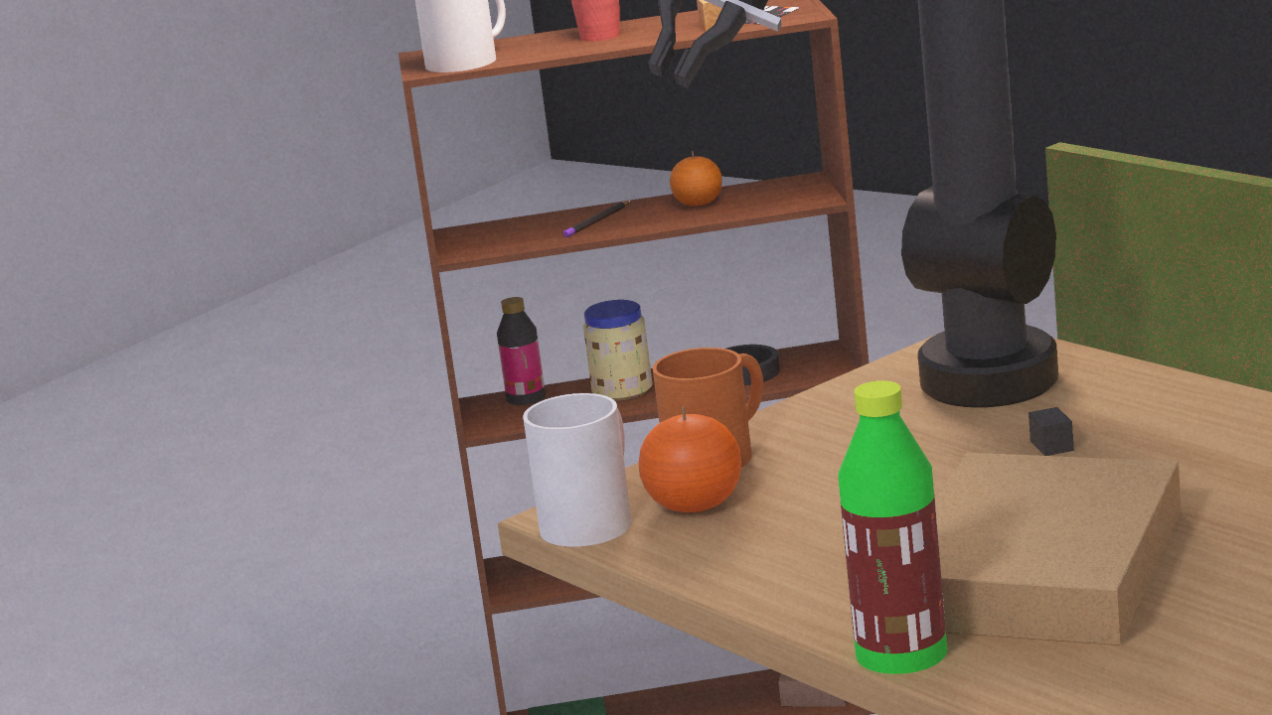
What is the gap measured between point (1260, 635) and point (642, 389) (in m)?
1.74

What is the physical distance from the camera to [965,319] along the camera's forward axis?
2.06 m

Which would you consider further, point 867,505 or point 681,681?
point 681,681

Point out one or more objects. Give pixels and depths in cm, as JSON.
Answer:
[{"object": "mug", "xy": [578, 469], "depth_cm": 187.9}]

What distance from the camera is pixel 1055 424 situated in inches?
76.75

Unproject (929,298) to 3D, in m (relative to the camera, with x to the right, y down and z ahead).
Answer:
(0.589, -0.119, 5.035)

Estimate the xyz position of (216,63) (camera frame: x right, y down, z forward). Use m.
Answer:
(-0.911, -0.639, 5.442)

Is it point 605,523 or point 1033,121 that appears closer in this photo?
point 605,523

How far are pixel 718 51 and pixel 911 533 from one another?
437.2 cm

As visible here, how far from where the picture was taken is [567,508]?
6.204 ft

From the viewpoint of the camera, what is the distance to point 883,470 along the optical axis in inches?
63.17

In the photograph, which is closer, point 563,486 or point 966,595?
point 966,595

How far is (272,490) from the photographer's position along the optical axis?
449.0 cm

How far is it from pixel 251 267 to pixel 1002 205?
375.4cm

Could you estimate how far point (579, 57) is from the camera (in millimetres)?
3105

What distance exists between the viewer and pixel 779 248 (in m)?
5.45

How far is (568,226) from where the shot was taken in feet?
10.70

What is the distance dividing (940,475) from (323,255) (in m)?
3.96
